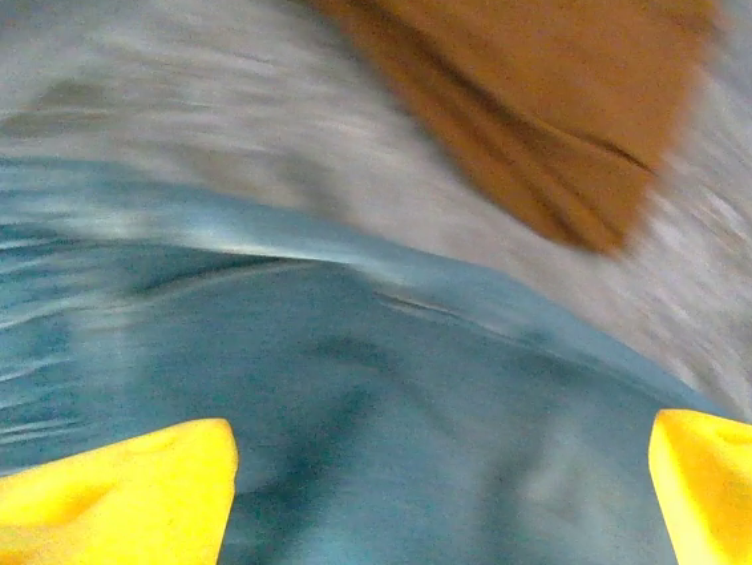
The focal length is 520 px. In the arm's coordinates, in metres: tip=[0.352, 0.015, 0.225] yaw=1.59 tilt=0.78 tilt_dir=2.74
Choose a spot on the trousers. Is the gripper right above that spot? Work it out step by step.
Trousers: at (372, 419)
Going straight down, the gripper lands at: (294, 402)
Offset right in the picture ≈ 0.043 m
Offset up in the picture ≈ -0.010 m
Picture right, in the arm's axes = (cos(yaw), sin(yaw)) = (cos(1.59), sin(1.59)) = (-0.019, 1.000)
Picture up, in the arm's axes = (-sin(yaw), cos(yaw)) = (-1.000, -0.019)
Move = offset right × picture right + offset up × picture up = 0.043 × (-0.019, 1.000) + (-0.010) × (-1.000, -0.019) = (0.009, 0.043) m
Target = tip + move = (0.352, 0.015) + (0.009, 0.043) = (0.361, 0.058) m
Distance to move = √(0.009² + 0.043²) = 0.044 m
Lined up (within 0.02 m)? 0.044 ≥ 0.02, so no
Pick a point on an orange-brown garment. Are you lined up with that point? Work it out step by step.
Orange-brown garment: at (505, 47)
Going straight down, the gripper lands at: (294, 402)
Offset right in the picture ≈ 0.110 m
Offset up in the picture ≈ 0.217 m
Picture right, in the arm's axes = (cos(yaw), sin(yaw)) = (cos(1.59), sin(1.59)) = (-0.019, 1.000)
Picture up, in the arm's axes = (-sin(yaw), cos(yaw)) = (-1.000, -0.019)
Move = offset right × picture right + offset up × picture up = 0.110 × (-0.019, 1.000) + 0.217 × (-1.000, -0.019) = (-0.219, 0.106) m
Target = tip + move = (0.352, 0.015) + (-0.219, 0.106) = (0.133, 0.121) m
Distance to move = √((-0.219)² + 0.106²) = 0.243 m
Lined up (within 0.02 m)? 0.243 ≥ 0.02, so no
